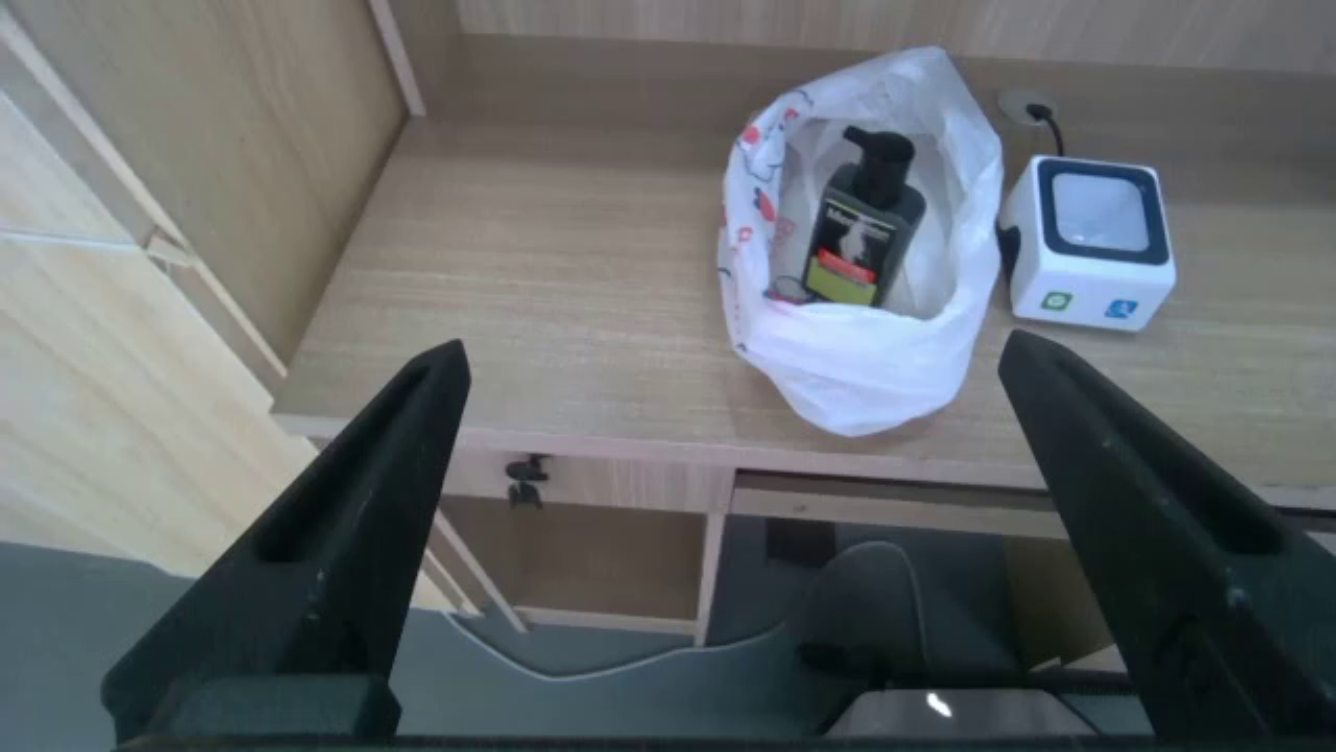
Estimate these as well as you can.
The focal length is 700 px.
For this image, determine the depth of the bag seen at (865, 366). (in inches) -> Roughly 16.1 in.
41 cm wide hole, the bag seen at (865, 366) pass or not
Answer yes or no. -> Yes
